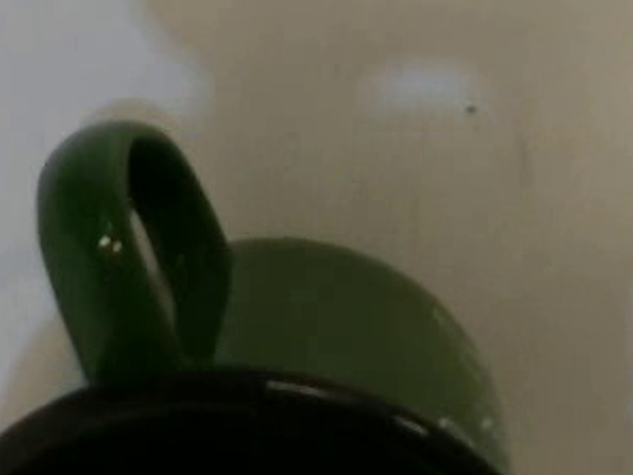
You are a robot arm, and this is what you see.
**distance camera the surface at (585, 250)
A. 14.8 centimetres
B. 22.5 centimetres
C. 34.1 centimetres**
B

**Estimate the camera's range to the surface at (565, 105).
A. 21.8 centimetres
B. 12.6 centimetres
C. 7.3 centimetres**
A

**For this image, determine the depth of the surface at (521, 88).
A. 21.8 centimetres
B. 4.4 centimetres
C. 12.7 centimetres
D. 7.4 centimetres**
A

